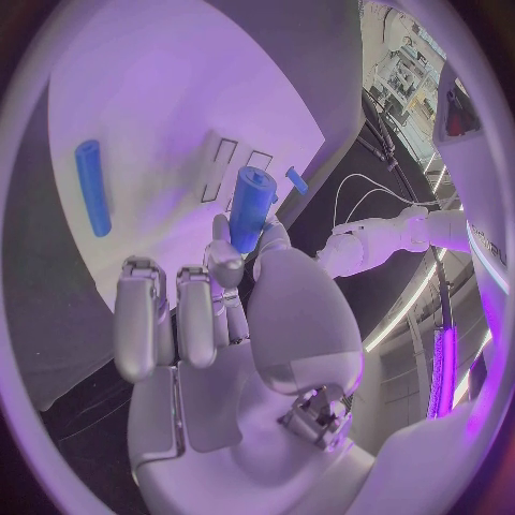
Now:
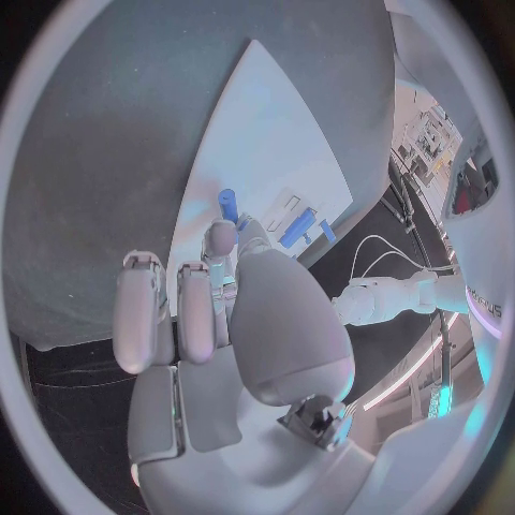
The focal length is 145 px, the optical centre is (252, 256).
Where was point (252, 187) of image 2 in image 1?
[153, 149]
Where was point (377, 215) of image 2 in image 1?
[355, 155]
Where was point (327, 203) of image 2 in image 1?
[291, 145]
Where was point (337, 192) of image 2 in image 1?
[301, 129]
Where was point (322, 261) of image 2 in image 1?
[301, 215]
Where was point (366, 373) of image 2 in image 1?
[363, 319]
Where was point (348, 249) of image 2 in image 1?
[327, 197]
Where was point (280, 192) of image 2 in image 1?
[205, 142]
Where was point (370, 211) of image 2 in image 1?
[347, 154]
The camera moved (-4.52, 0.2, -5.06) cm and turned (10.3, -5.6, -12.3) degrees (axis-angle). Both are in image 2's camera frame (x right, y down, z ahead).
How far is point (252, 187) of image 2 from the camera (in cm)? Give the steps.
Match in image 1: (153, 149)
Lens distortion: too large to triangulate
Estimated depth ≈ 13.8 cm
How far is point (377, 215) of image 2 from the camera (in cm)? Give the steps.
Match in image 1: (355, 155)
Lens distortion: too large to triangulate
Estimated depth ≈ 56.5 cm
